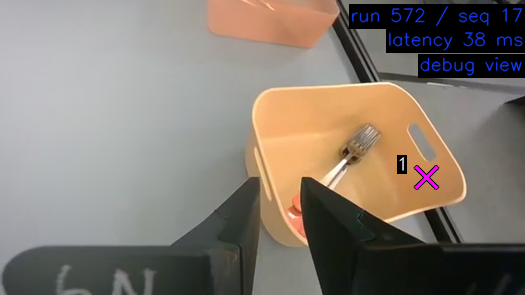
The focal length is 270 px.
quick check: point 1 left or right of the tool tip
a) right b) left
a)
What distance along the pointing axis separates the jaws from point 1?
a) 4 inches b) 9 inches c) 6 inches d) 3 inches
c)
